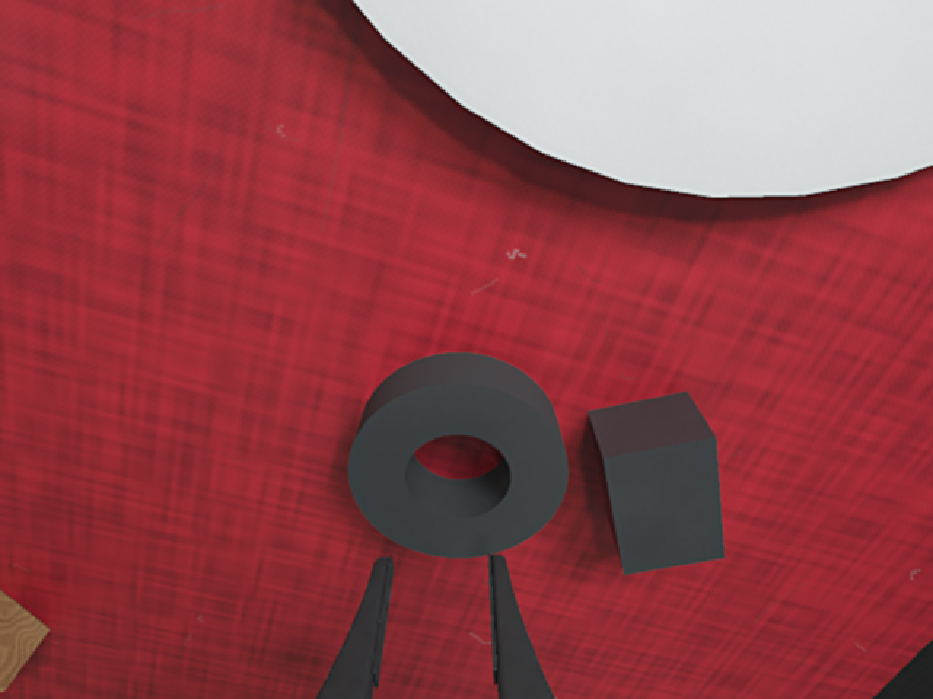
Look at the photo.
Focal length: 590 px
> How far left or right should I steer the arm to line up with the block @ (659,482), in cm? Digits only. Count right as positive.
+6.2
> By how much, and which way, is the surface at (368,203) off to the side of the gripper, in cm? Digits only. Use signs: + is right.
-2.0
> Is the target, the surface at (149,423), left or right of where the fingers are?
left
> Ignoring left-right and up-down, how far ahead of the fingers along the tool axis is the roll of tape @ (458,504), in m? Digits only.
0.038
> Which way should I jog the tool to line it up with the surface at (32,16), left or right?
left
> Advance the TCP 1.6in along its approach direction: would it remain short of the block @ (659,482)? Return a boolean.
False
